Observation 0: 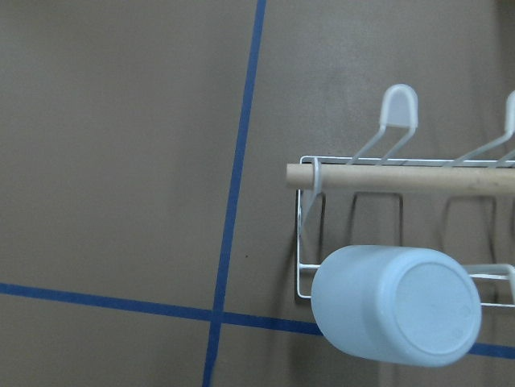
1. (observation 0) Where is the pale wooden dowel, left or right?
right
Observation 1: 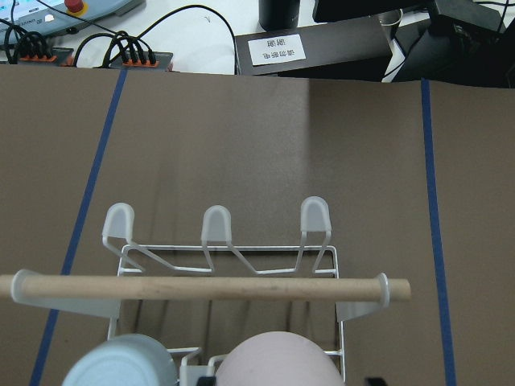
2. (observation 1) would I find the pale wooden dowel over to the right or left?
left
